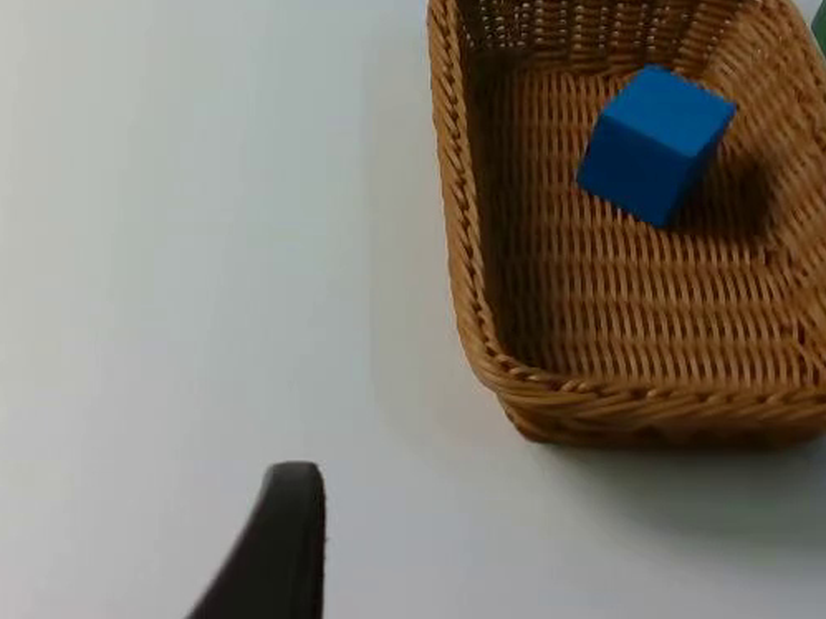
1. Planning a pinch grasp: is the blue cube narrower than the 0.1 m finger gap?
yes
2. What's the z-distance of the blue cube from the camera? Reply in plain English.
The estimated depth of the blue cube from the camera is 0.487 m.
